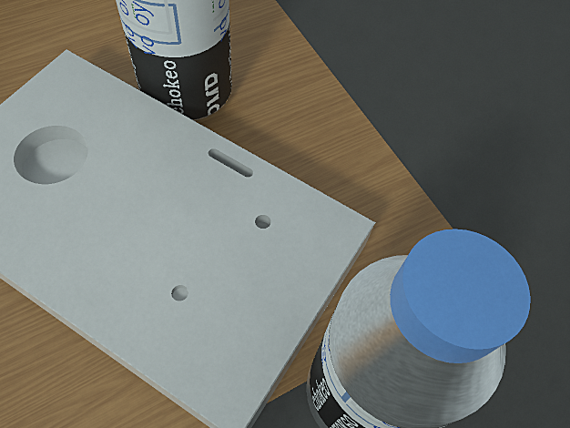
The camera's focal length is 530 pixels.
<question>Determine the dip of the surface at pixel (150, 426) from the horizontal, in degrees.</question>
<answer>0</answer>
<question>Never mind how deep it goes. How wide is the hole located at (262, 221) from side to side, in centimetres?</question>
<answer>0.7</answer>
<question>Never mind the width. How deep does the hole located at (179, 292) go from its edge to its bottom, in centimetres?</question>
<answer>0.4</answer>
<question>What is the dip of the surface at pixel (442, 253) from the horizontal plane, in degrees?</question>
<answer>0</answer>
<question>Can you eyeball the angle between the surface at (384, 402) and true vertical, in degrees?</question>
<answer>26</answer>
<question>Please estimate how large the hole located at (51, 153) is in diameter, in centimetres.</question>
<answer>3.4</answer>
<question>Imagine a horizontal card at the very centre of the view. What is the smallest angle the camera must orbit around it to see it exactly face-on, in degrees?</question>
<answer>29</answer>
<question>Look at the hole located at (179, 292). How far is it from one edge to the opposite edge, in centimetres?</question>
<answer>0.7</answer>
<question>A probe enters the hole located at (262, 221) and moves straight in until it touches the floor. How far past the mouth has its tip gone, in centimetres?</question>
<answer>0.7</answer>
